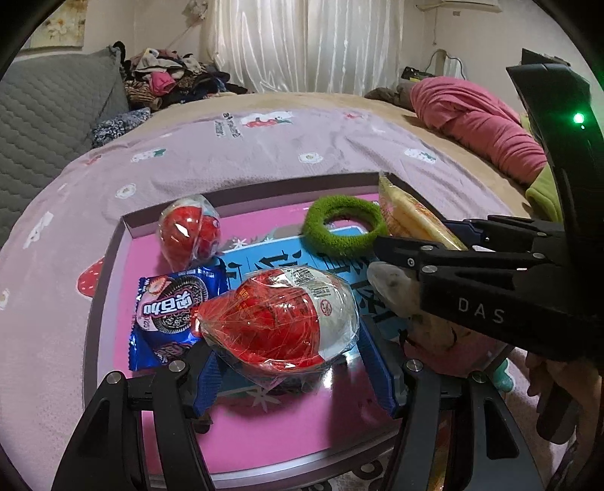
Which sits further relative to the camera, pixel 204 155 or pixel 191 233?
pixel 204 155

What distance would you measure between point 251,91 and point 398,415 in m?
2.378

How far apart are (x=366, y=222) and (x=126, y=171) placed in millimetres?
398

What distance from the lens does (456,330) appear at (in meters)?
0.100

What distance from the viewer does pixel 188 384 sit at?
2.58 inches

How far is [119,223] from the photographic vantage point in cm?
17.5

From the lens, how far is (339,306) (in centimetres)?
9.4

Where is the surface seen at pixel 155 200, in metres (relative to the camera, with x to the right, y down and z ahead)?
(-0.174, -0.071, 0.241)

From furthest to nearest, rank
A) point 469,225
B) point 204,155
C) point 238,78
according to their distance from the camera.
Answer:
point 238,78
point 204,155
point 469,225

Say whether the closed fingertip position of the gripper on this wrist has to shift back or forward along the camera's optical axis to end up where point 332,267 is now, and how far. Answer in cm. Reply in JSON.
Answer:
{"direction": "forward", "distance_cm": 5.6}

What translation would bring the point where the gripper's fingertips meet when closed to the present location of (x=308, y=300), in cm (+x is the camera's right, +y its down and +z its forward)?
(0.4, -1.9, -4.1)

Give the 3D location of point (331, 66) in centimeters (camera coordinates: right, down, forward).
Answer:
(35.6, -205.4, 184.8)

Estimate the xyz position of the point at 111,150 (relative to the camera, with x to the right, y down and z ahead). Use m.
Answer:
(-0.507, -0.293, 0.426)

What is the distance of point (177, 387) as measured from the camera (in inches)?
2.43

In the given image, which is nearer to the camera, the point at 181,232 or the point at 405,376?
the point at 405,376

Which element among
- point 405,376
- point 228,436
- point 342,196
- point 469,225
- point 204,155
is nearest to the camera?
point 405,376

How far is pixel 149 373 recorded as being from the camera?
0.378ft

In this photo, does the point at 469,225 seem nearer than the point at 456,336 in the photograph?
No

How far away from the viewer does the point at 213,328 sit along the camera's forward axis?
8.6 cm

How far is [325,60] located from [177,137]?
2.339m

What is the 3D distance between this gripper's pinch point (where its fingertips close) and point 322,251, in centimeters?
7.5

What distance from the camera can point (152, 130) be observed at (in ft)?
1.691

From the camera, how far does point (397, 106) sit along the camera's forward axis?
45.64 inches

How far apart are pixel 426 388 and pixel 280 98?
119.2 centimetres

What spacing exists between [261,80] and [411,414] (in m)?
2.420

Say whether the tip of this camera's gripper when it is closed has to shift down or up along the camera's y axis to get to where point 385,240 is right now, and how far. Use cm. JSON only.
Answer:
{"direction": "up", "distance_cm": 4.6}

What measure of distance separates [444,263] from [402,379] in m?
0.058
